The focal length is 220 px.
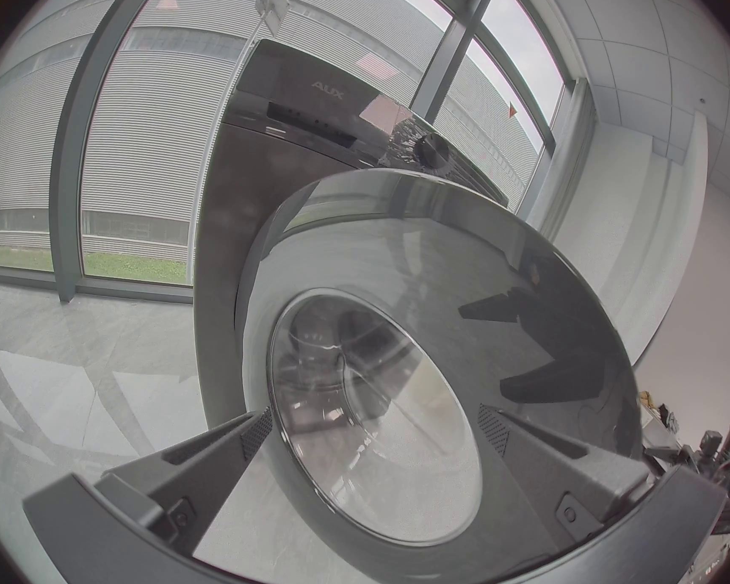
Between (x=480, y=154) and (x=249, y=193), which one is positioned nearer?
(x=249, y=193)

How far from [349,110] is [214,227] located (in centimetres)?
23.0

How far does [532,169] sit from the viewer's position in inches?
59.98

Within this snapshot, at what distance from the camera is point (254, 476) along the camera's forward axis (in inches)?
16.70

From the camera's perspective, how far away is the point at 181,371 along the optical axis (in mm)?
590

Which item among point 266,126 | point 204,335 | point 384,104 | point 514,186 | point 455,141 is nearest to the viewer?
point 266,126

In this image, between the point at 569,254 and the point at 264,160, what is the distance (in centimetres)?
269.3

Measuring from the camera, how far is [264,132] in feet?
0.707

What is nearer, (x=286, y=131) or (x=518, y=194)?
(x=286, y=131)

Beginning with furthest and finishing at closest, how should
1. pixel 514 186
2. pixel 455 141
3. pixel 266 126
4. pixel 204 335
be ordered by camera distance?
pixel 514 186 → pixel 455 141 → pixel 204 335 → pixel 266 126

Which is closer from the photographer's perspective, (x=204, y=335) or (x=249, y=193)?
(x=249, y=193)

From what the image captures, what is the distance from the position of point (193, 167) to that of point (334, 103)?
0.847 metres

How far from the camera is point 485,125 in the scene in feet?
3.607

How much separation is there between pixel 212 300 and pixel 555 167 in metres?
2.433

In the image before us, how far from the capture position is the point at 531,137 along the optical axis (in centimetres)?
132.2

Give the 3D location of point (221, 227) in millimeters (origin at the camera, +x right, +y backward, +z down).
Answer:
(-188, -252, -85)

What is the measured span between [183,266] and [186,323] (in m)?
0.276

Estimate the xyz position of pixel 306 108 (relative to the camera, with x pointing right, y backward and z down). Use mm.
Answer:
(-70, -212, -219)

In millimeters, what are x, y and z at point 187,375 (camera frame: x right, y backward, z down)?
(-601, -588, 277)

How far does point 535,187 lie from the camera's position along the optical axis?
5.155ft

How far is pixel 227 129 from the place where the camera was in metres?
0.195

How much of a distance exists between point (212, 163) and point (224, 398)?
43.4cm

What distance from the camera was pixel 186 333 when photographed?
73.5 cm
